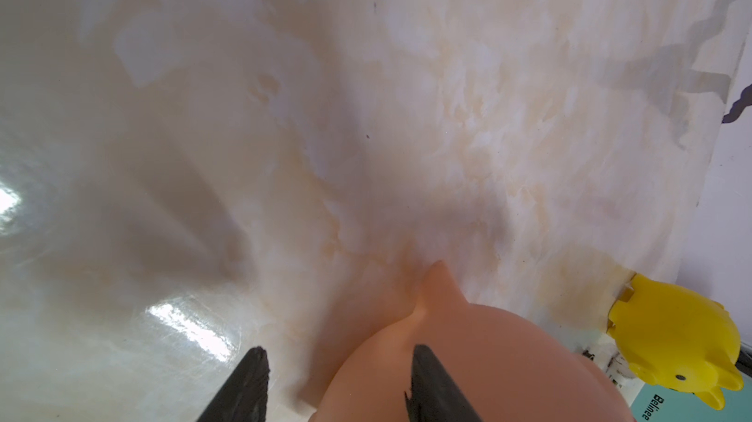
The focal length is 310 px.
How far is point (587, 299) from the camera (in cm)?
33.1
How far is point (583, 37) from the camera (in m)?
0.171
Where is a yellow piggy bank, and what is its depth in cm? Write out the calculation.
Pixel: (673, 332)
Endpoints: (662, 385), (697, 293)
Size in pixels = √((697 - 662)² + (385 - 293)²) = 98 px
Actual size ≈ 10.8 cm
Distance = focal length · actual size / size in pixels = 310 · 10.8 / 98 = 34.2 cm
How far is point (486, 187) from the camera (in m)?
0.167
